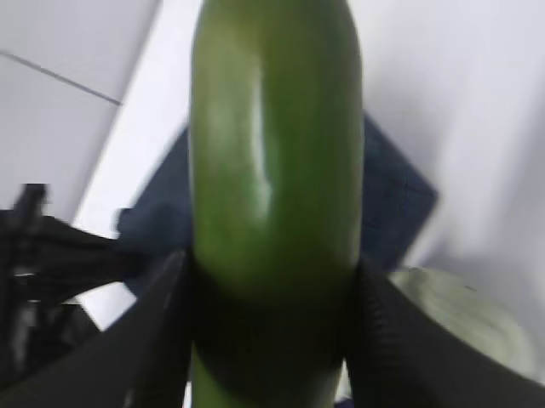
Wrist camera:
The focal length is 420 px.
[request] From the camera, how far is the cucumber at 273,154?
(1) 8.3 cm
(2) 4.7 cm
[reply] 1
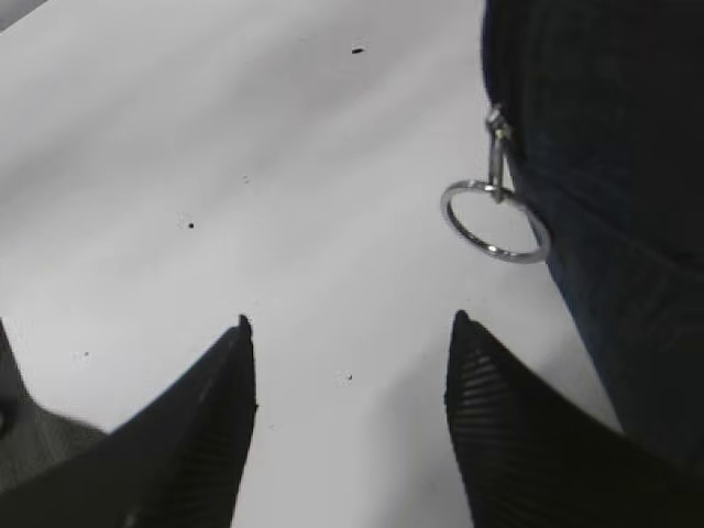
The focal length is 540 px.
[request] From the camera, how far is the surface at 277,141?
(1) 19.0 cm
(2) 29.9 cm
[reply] 2
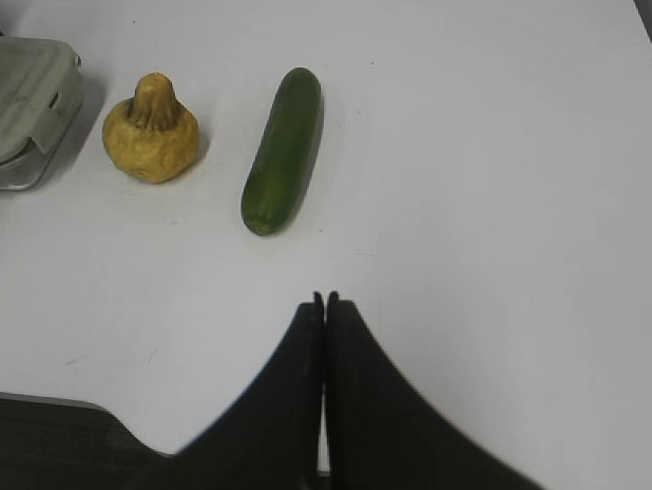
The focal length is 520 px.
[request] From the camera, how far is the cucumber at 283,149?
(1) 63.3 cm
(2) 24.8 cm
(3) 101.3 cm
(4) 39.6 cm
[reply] 4
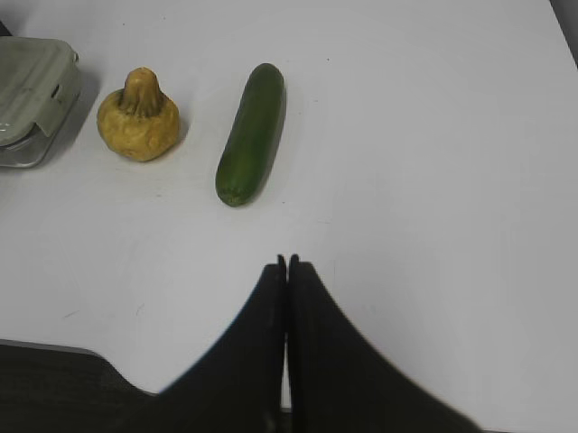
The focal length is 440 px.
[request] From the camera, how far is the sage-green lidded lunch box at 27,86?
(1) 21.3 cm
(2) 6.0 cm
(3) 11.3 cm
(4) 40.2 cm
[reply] 4
